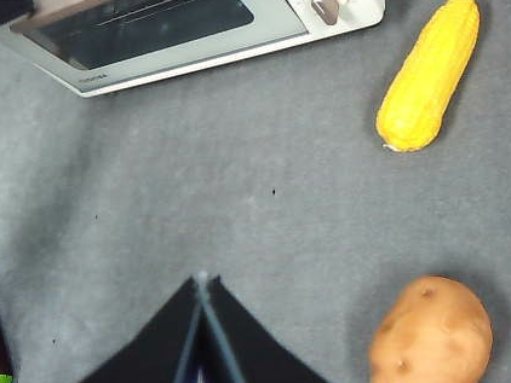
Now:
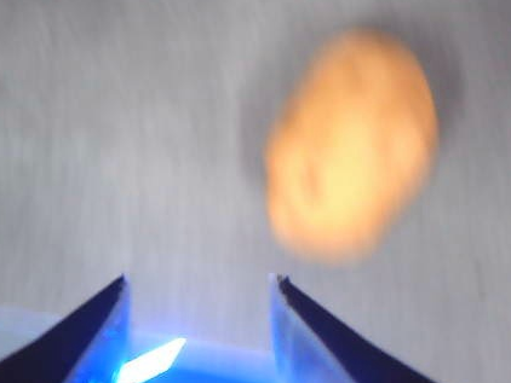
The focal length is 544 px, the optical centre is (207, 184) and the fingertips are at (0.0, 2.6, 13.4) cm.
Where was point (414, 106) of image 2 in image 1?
[477, 324]
